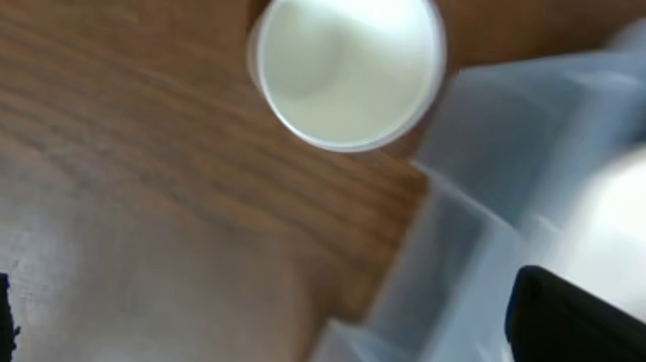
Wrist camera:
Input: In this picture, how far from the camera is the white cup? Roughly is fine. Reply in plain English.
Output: Maybe 10 inches.
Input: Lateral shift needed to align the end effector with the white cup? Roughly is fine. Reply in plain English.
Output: Close to 2 inches right.
